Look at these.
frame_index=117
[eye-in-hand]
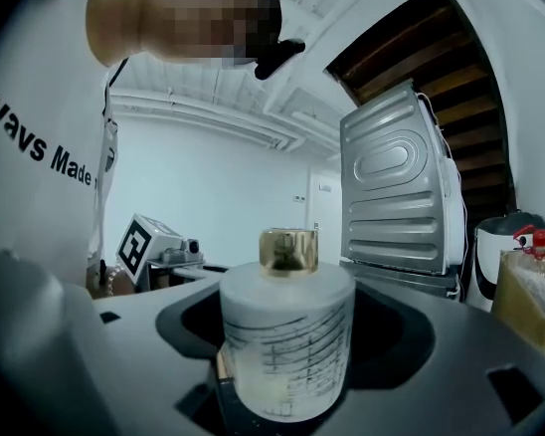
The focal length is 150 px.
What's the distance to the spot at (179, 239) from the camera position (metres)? about 0.19 meters
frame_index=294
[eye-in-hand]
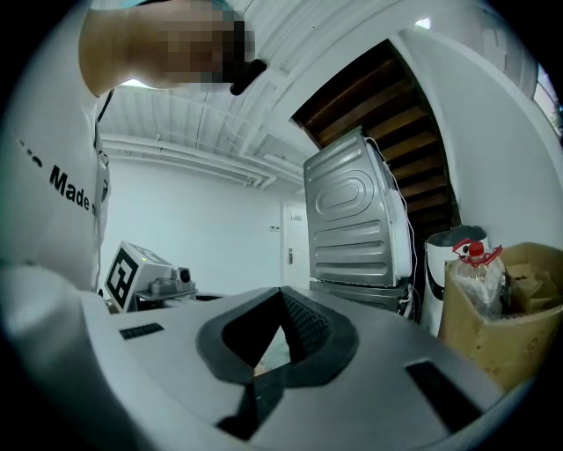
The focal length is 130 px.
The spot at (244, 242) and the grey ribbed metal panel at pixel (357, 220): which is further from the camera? the spot at (244, 242)
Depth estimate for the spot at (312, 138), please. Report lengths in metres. about 1.30 meters
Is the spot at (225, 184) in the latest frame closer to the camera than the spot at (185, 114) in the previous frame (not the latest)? no
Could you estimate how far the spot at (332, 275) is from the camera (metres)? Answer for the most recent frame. about 0.63 meters
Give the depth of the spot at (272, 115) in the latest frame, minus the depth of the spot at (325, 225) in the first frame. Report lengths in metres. -1.42 meters
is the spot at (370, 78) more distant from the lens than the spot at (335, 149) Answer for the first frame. no
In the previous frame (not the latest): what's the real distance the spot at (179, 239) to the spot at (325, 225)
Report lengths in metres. about 2.55 meters
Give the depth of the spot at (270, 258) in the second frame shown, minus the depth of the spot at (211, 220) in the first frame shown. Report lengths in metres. 0.43 meters
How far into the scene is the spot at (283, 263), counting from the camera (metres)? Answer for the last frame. about 2.38 meters
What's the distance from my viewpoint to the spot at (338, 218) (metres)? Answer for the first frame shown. about 2.63 meters
